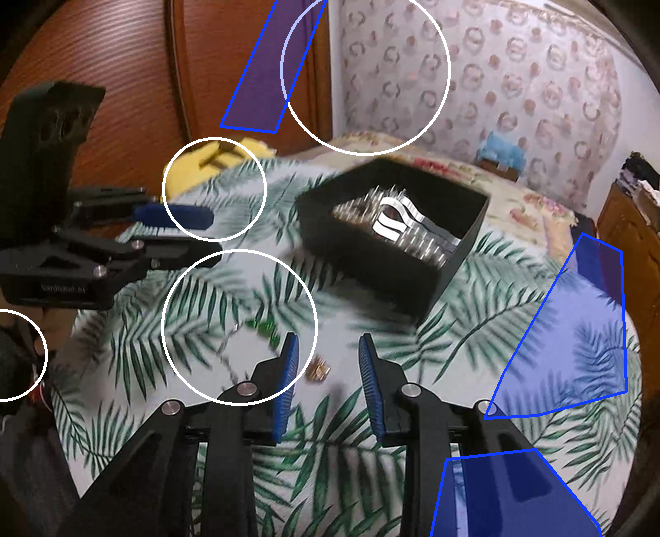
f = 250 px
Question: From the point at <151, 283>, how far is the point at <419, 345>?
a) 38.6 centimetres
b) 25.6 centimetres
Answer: b

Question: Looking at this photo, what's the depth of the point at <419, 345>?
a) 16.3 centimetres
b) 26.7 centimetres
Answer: a

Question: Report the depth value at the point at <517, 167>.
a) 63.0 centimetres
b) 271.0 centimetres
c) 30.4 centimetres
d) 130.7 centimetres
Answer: d

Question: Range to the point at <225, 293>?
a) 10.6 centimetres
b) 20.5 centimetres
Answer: b

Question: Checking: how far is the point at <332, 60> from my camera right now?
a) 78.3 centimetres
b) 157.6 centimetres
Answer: b

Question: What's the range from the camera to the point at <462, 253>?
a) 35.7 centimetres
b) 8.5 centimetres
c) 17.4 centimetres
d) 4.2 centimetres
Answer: c

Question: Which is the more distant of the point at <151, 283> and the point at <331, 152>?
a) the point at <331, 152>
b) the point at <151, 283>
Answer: a

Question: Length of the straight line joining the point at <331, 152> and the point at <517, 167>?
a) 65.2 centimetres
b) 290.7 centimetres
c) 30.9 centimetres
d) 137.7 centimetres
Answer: d

